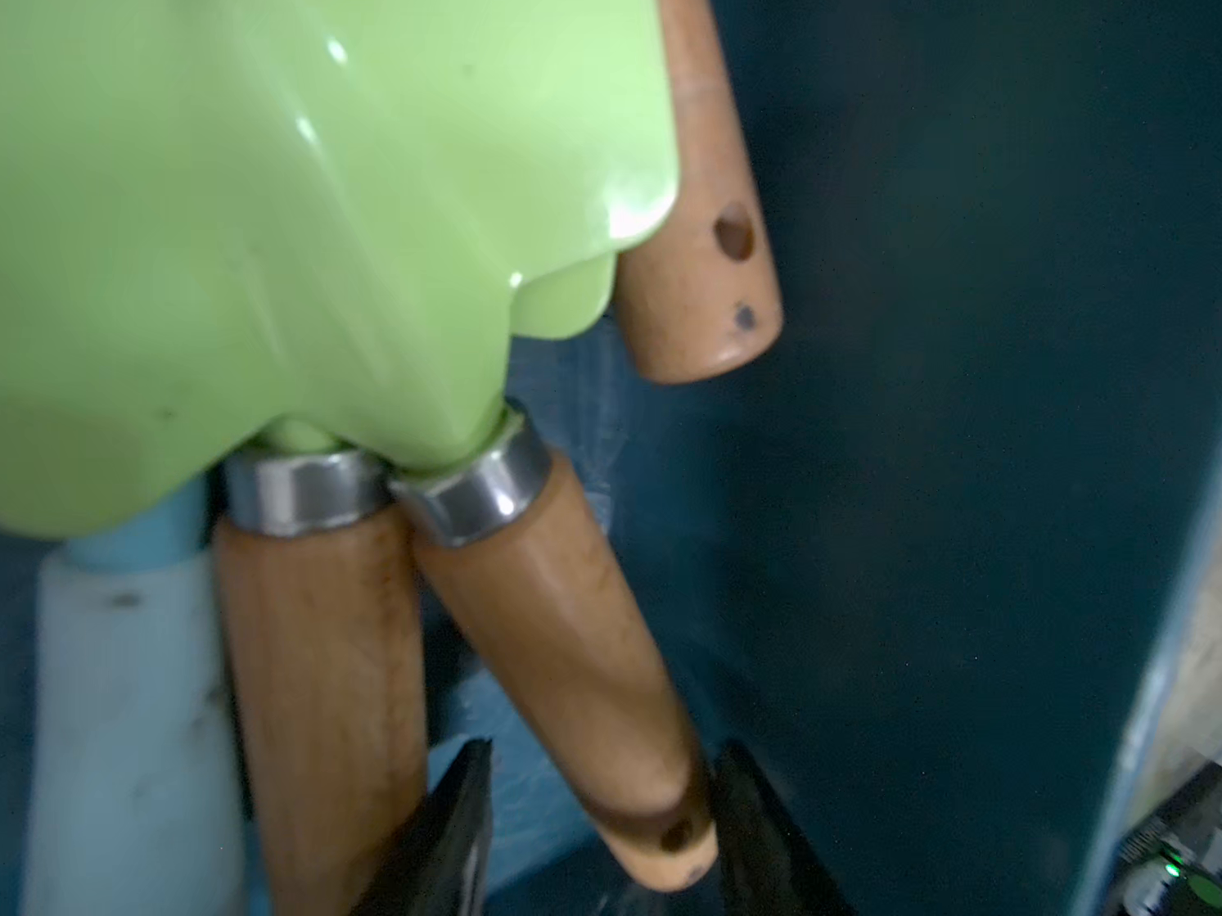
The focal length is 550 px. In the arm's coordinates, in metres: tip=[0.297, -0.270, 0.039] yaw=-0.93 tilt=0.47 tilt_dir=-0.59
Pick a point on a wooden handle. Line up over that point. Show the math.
Wooden handle: at (322, 593)
Spot straight below the gripper: (611, 720)
Error right in the image ≈ -0.039 m
Error up in the image ≈ 0.040 m
Image right, in the arm's axes = (cos(yaw), sin(yaw)) = (cos(-0.93), sin(-0.93)) = (0.598, -0.802)
Image up, in the arm's axes = (-sin(yaw), cos(yaw)) = (0.802, 0.598)
Move = error right · image right + error up · image up = -0.039 · (0.598, -0.802) + 0.040 · (0.802, 0.598) = (0.009, 0.055) m
Target = tip + move = (0.297, -0.270) + (0.009, 0.055) = (0.306, -0.215) m
Length of the move = √(0.009² + 0.055²) = 0.056 m
Lined up to begin with (within 0.02 m)? 0.056 ≥ 0.02, so no
